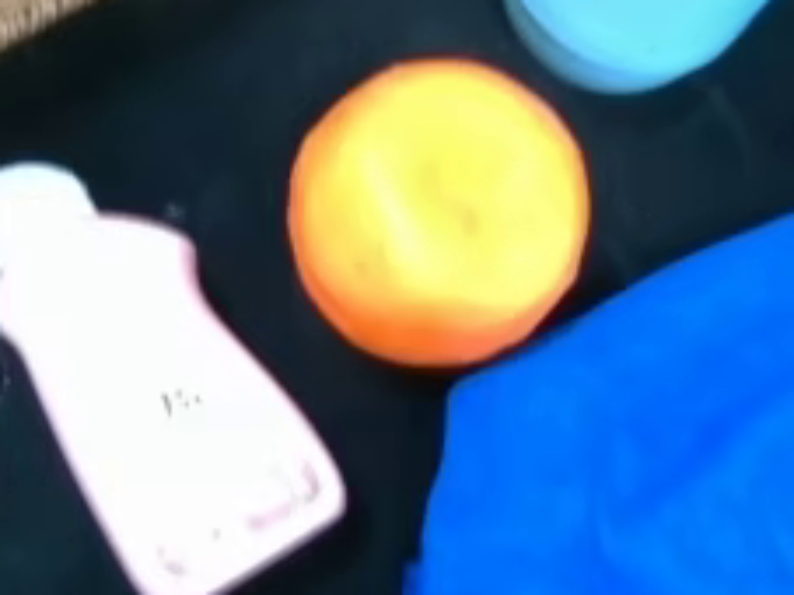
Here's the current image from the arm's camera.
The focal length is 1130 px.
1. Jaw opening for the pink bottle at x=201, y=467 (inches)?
Around 1.7in, I'd say.
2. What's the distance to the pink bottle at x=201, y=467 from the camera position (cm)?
It's roughly 25.4cm from the lens.
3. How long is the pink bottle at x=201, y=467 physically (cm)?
That's around 11.5cm.
